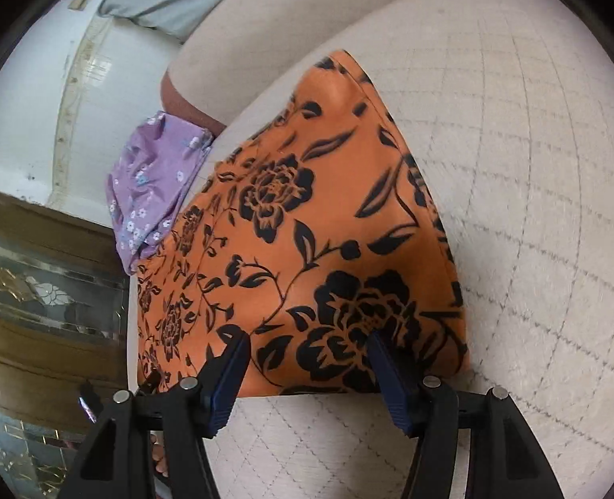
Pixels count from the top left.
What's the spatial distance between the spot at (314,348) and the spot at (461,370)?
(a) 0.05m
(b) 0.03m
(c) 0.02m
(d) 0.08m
(d) 0.08m
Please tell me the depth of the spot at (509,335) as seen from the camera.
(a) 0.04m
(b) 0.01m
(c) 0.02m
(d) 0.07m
(d) 0.07m
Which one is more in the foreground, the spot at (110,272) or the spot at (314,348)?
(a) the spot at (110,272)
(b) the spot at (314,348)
(b) the spot at (314,348)
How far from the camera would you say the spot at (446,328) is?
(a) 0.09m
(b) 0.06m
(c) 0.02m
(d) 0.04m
(a) 0.09m
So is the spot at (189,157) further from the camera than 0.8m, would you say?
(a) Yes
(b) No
(b) No
